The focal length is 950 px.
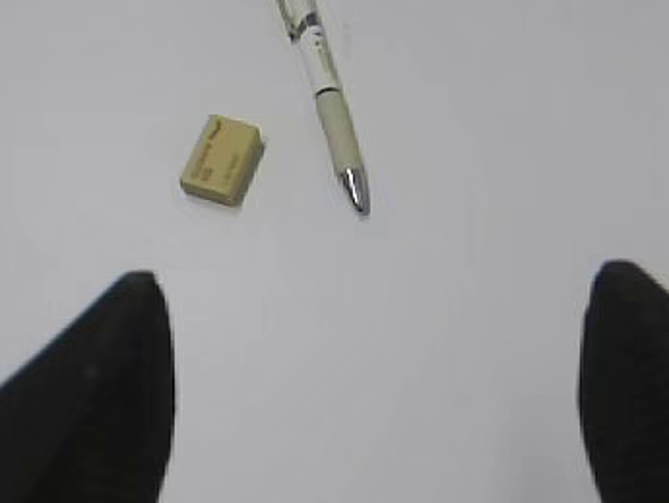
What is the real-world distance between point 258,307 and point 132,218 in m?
0.063

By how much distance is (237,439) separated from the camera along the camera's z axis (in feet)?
1.114

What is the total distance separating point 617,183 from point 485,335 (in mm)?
83

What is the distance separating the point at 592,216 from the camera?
0.366m

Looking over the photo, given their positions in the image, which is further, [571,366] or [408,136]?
[408,136]

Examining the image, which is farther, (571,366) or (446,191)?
(446,191)

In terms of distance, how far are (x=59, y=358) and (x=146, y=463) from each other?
0.069ft

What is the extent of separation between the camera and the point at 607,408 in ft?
0.365

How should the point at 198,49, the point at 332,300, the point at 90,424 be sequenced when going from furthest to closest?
the point at 198,49 > the point at 332,300 > the point at 90,424

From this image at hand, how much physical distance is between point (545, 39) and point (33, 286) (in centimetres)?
23.0

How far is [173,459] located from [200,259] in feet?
0.239

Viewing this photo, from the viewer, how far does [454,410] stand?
0.339 m

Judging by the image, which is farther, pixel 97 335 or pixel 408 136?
pixel 408 136

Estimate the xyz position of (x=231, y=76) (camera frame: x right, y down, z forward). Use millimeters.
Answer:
(-44, -74, 399)

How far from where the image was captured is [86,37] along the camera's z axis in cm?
41.0

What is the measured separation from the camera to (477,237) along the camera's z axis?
1.197 feet

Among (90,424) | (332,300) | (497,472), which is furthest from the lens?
(332,300)

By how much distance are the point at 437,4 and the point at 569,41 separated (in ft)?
0.197

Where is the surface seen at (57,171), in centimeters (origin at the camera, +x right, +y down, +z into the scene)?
(-11.0, -3.2, 38.5)

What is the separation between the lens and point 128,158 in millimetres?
386

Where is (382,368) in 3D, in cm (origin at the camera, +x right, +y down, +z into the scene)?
(1.7, 4.1, 34.7)

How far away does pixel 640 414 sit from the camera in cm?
10.0

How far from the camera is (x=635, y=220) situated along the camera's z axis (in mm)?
365
